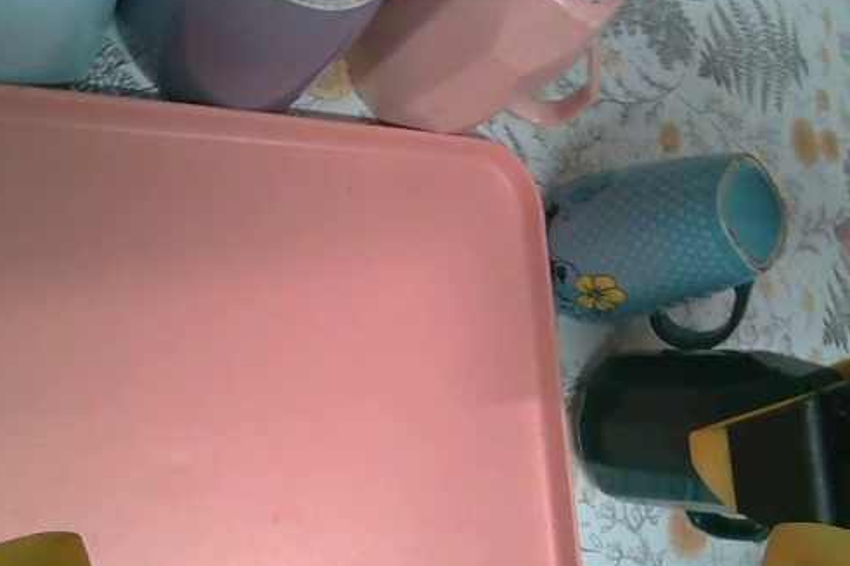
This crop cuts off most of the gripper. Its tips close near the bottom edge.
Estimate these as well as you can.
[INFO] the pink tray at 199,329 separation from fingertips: 7 inches
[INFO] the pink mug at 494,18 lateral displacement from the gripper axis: right: 1 inch
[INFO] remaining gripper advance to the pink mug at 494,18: 8 inches
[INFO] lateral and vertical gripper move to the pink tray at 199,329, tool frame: left: 3 inches / down: 2 inches
